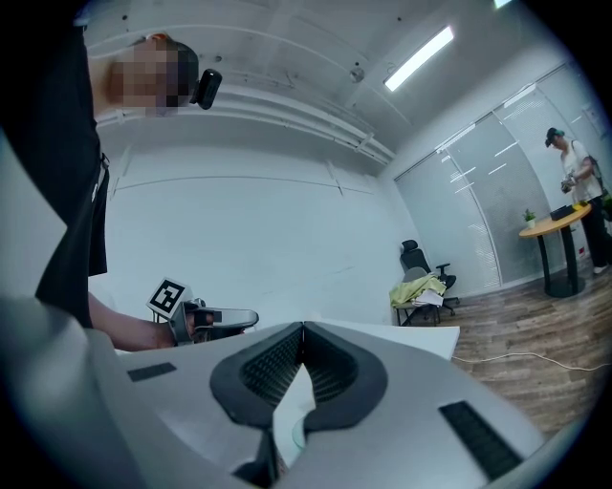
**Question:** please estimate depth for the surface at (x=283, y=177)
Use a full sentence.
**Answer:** The image puts the surface at (x=283, y=177) at a depth of 1.42 m.

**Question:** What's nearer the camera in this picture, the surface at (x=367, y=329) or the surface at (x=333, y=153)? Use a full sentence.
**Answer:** Of the surface at (x=367, y=329) and the surface at (x=333, y=153), the camera is closer to the surface at (x=367, y=329).

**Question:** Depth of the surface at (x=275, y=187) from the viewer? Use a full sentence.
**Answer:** The distance from the camera to the surface at (x=275, y=187) is 1.33 m.

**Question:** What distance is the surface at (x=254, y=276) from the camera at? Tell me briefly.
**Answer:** The depth of the surface at (x=254, y=276) is 1.00 m.

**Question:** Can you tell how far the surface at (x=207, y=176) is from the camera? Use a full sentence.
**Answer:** The image puts the surface at (x=207, y=176) at a depth of 1.05 m.

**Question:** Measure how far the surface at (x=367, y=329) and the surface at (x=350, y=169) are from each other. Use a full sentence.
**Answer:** In the real scene, the surface at (x=367, y=329) and the surface at (x=350, y=169) are separated by 2.25 m, point to point.

